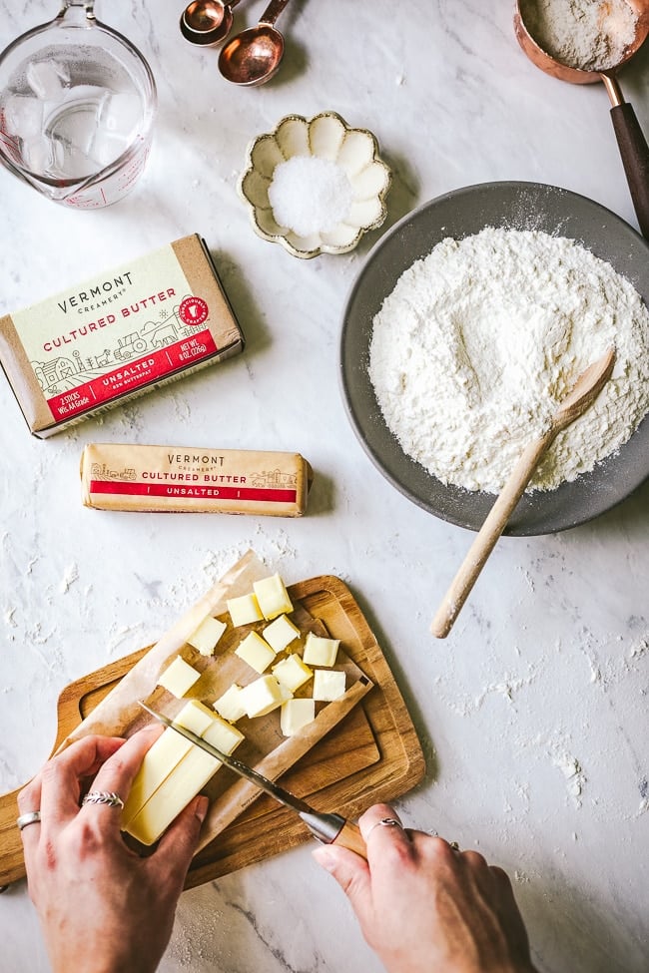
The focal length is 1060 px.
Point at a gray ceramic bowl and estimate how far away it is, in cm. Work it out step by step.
Pixel: (418, 245)
Edges: (487, 183), (508, 533)
Apparent span = sqrt((508 - 487)^2 + (533 - 183)^2) = 351 px
Real span ≈ 17.9 cm
Distance from the camera = focal length * real span / apparent span = 1060 * 17.9 / 351 = 54.1 cm
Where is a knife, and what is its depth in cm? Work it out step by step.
Pixel: (285, 797)
Edges: (141, 704), (366, 851)
Apparent span = sqrt((366 - 141)^2 + (851 - 704)^2) = 269 px
Real span ≈ 13.0 cm
Distance from the camera = focal length * real span / apparent span = 1060 * 13.0 / 269 = 51.2 cm
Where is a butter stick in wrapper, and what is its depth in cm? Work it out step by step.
Pixel: (195, 479)
Edges: (81, 475), (311, 483)
Apparent span = sqrt((311 - 81)^2 + (483 - 475)^2) = 230 px
Real span ≈ 12.0 cm
Distance from the camera = focal length * real span / apparent span = 1060 * 12.0 / 230 = 55.3 cm
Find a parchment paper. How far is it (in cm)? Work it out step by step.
Pixel: (212, 686)
Edges: (110, 692), (358, 701)
Apparent span = sqrt((358 - 110)^2 + (701 - 692)^2) = 248 px
Real span ≈ 12.9 cm
Distance from the camera = focal length * real span / apparent span = 1060 * 12.9 / 248 = 55.1 cm
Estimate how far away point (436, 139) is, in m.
0.583
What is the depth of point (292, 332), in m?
0.579
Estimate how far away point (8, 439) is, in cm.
57.4
